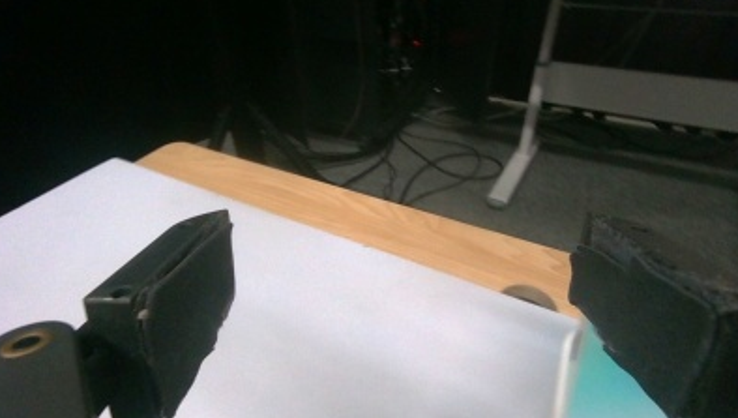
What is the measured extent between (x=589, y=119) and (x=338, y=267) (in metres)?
1.96

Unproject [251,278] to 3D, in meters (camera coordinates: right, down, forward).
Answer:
(-0.107, 0.063, 0.368)

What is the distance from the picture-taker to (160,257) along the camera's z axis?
6.9cm

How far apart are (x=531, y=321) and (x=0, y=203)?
4.474 feet

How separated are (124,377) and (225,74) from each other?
1521mm

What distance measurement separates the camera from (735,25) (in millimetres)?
1289

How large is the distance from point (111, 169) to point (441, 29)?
1.68 m

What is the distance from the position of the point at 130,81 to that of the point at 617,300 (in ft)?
4.95

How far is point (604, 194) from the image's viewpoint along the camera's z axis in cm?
150.1

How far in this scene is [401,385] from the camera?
283mm

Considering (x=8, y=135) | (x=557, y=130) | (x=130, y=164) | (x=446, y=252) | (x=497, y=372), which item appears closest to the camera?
(x=497, y=372)

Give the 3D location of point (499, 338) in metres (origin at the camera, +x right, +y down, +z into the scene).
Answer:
(0.099, 0.098, 0.310)

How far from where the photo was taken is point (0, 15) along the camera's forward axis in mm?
985

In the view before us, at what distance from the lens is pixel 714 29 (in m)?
1.31

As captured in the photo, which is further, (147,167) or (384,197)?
(384,197)

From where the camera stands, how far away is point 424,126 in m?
1.97

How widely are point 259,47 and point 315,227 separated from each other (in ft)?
3.78

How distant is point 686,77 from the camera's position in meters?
1.28

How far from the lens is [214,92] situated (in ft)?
5.04

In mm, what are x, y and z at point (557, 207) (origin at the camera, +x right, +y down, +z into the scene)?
(668, -7, 1457)

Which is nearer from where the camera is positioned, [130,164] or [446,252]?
[446,252]

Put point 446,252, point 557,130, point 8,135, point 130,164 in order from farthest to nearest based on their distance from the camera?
point 557,130, point 8,135, point 130,164, point 446,252
